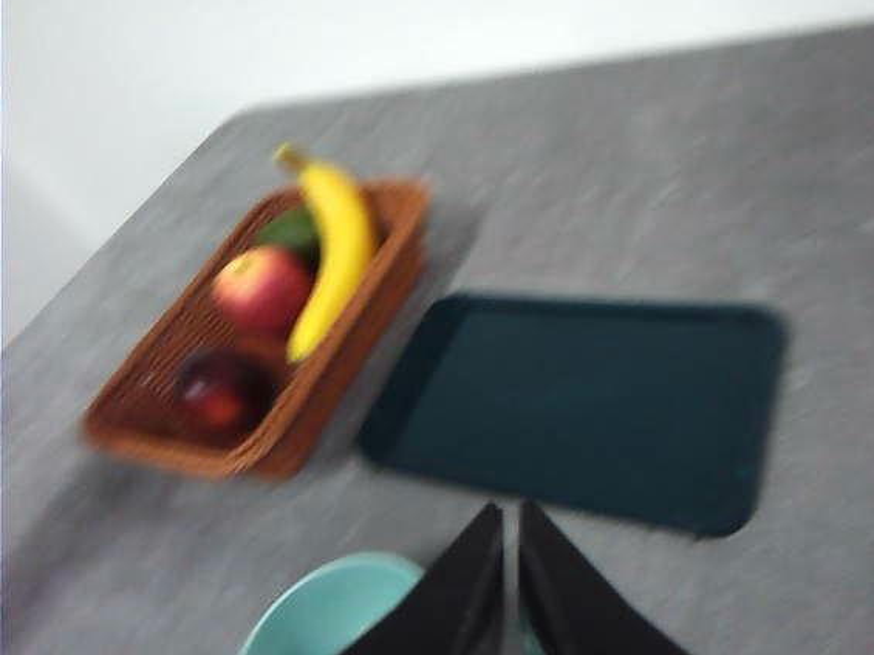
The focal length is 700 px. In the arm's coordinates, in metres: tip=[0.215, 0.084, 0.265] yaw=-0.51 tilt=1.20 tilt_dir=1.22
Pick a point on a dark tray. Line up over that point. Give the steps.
Dark tray: pixel (582, 404)
Spot straight below the gripper: below the image
Error right in the image ≈ -0.040 m
Error up in the image ≈ 0.230 m
Image right, in the arm's axes = (cos(yaw), sin(yaw)) = (cos(-0.51), sin(-0.51)) = (0.873, -0.488)
Image up, in the arm's axes = (-sin(yaw), cos(yaw)) = (0.488, 0.873)
Move = error right × image right + error up × image up = -0.040 × (0.873, -0.488) + 0.230 × (0.488, 0.873) = (0.077, 0.220) m
Target = tip + move = (0.215, 0.084) + (0.077, 0.220) = (0.292, 0.304) m
Length of the move = √(0.077² + 0.220²) = 0.233 m
Lined up to begin with (within 0.02 m)? 0.233 ≥ 0.02, so no
